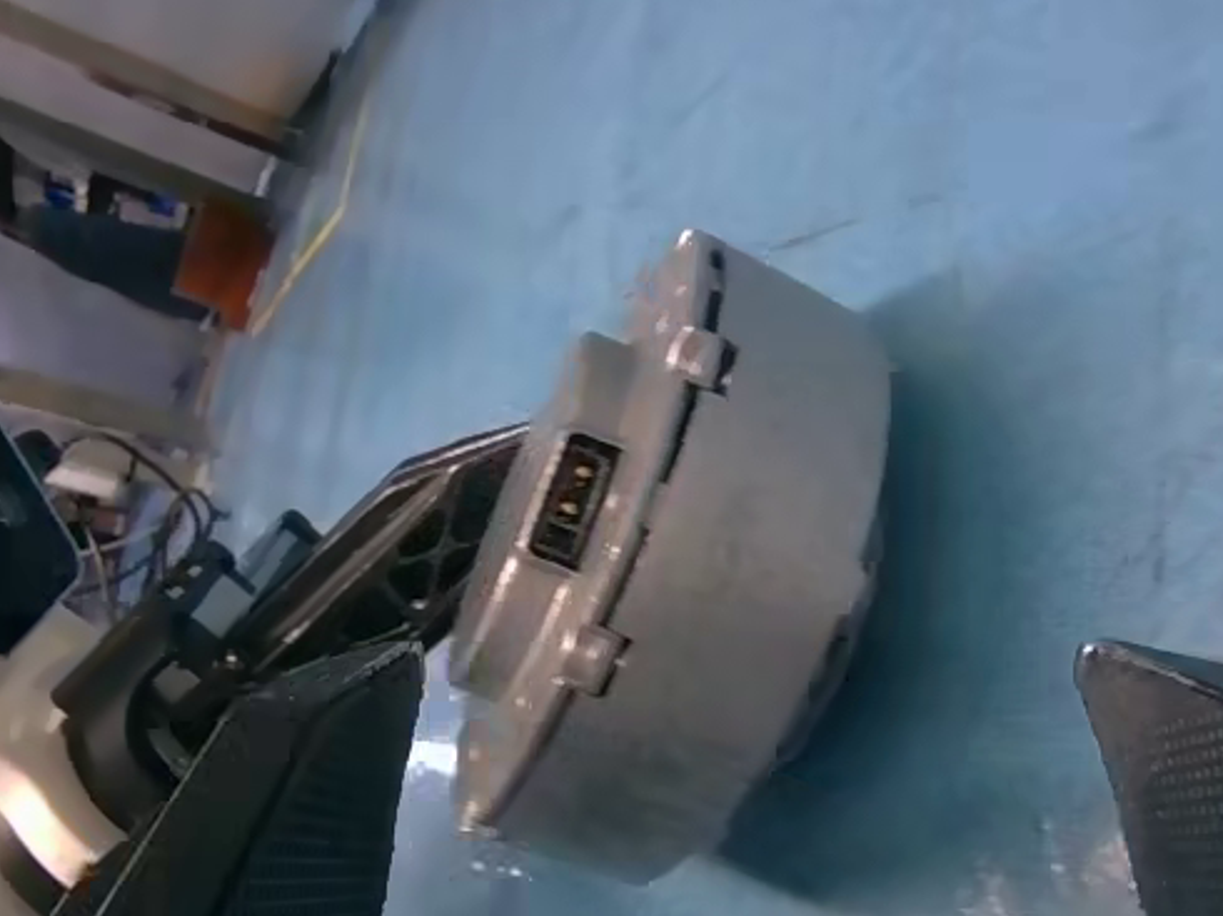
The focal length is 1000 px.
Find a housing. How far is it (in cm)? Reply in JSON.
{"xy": [685, 550], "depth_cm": 10.8}
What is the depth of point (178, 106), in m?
0.858
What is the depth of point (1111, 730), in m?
0.092
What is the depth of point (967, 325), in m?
0.143
